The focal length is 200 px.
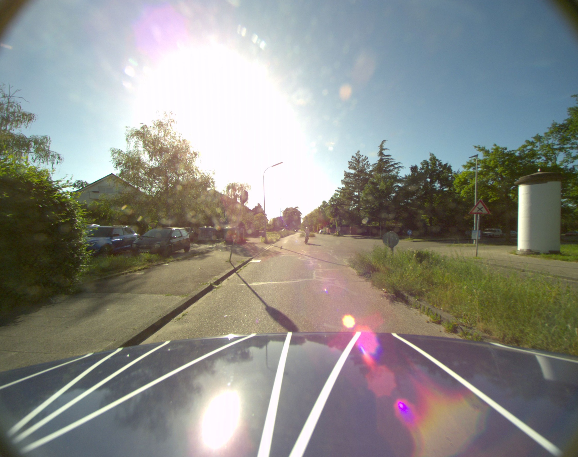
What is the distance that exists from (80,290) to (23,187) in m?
2.37

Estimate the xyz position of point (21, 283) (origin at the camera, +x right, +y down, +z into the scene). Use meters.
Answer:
(-4.95, 0.98, 3.75)

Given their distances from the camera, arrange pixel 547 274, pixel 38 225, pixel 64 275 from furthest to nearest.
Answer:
pixel 547 274 → pixel 64 275 → pixel 38 225

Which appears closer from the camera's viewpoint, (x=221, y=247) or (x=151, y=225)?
(x=221, y=247)

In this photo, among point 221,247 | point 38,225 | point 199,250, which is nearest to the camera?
point 38,225

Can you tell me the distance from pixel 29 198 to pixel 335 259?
10.6 meters

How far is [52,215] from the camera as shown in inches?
169

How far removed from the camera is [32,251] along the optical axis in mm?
3920

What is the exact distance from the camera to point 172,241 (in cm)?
991

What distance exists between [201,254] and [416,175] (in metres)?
43.8

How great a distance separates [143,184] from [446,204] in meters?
48.5

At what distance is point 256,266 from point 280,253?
15.6 ft

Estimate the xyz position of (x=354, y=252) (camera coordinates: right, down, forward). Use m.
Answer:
(4.61, 1.52, 14.50)

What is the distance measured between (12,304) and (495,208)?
59.8 metres

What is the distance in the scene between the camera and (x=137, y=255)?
29.7ft

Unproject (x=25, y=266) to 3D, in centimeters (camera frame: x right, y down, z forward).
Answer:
(-495, 67, 379)

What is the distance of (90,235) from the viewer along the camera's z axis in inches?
188

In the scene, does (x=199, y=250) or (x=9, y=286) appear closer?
(x=9, y=286)

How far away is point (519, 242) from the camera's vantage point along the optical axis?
1073 centimetres

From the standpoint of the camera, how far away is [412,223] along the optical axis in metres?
37.2

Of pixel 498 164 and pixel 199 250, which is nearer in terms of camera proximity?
pixel 199 250

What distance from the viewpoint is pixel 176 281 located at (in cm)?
610

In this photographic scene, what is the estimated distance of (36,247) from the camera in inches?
157
